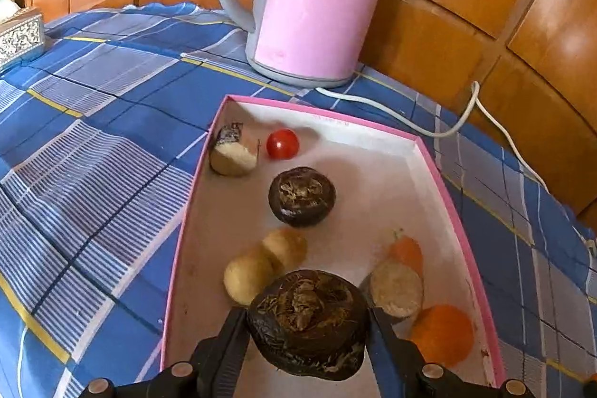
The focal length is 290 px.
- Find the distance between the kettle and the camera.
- 238 millimetres
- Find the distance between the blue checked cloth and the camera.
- 163 millimetres
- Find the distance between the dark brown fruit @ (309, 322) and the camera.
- 95 millimetres
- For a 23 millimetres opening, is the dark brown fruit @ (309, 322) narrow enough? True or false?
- false
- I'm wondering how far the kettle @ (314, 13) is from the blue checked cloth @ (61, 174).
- 280 millimetres
